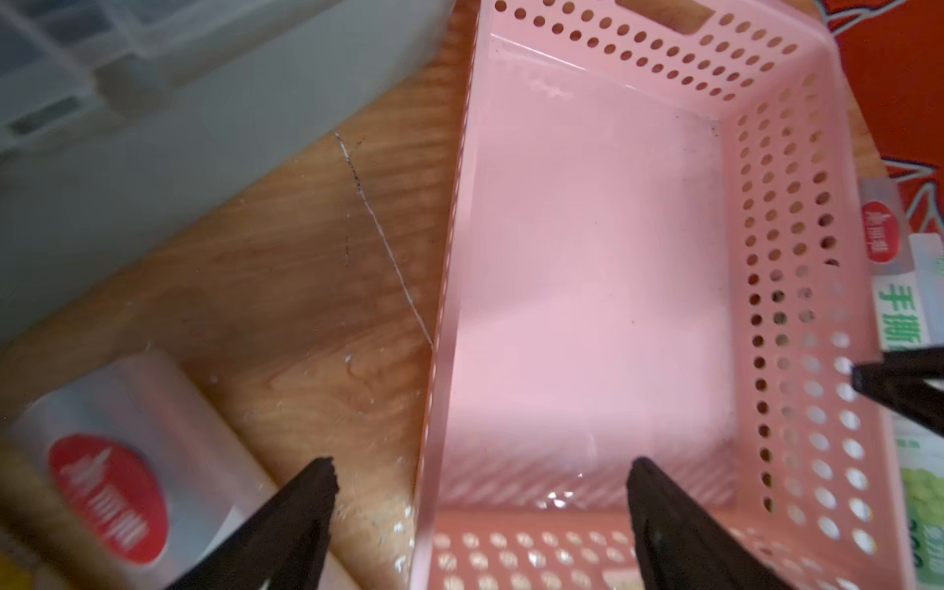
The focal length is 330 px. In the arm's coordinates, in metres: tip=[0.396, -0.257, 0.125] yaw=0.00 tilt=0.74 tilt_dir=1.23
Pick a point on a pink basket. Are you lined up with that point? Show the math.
Pink basket: at (654, 320)
Going straight down, the gripper lands at: (424, 419)
Error right in the image ≈ 0.165 m
Error up in the image ≈ 0.059 m
Image right, in the arm's axes = (cos(yaw), sin(yaw)) = (cos(0.00), sin(0.00)) = (1.000, 0.000)
Image up, in the arm's axes = (-sin(yaw), cos(yaw)) = (0.000, 1.000)
Move = error right * image right + error up * image up = 0.165 * (1.000, 0.000) + 0.059 * (0.000, 1.000) = (0.165, 0.059) m
New position = tip + move = (0.396, -0.257) + (0.165, 0.059) = (0.561, -0.198) m
Distance to move = sqrt(0.165^2 + 0.059^2) = 0.175 m
Lined up (within 0.02 m)? 0.175 >= 0.02, so no
